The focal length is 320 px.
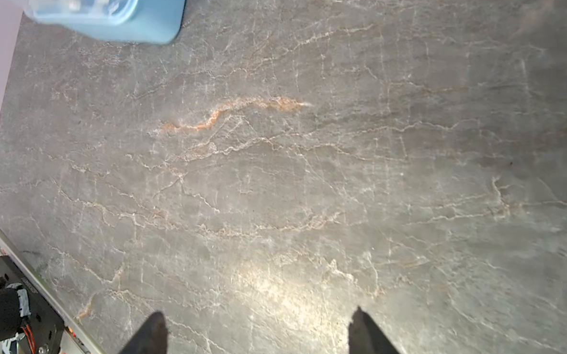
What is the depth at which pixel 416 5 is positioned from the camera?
0.221m

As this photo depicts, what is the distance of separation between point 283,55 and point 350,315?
192 millimetres

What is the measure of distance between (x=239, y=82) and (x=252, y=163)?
7.0 cm

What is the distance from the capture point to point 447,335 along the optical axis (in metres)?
0.208

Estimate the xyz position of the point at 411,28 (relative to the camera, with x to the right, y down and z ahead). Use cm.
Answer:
(8.6, -9.5, 22.3)

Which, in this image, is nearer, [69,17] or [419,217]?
[419,217]

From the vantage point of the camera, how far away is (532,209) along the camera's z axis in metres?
0.193

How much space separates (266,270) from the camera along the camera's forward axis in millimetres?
264

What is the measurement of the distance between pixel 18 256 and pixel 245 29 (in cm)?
46.3

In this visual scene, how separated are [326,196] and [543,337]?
13.5cm

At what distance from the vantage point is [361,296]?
0.231 m

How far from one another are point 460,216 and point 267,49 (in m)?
0.185

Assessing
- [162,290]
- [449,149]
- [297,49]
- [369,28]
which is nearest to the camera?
[449,149]

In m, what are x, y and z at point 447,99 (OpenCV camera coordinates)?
(0.103, -0.046, 0.212)

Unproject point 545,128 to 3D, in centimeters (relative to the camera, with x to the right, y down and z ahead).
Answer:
(14.3, -2.6, 19.1)

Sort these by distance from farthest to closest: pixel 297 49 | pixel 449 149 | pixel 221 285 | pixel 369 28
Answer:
pixel 221 285
pixel 297 49
pixel 369 28
pixel 449 149

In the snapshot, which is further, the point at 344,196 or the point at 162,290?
the point at 162,290

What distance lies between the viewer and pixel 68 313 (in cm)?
38.6

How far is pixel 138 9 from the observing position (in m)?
0.274

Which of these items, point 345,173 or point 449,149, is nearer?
point 449,149

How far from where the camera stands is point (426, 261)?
214mm

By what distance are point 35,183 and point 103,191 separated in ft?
0.548

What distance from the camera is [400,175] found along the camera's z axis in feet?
0.730
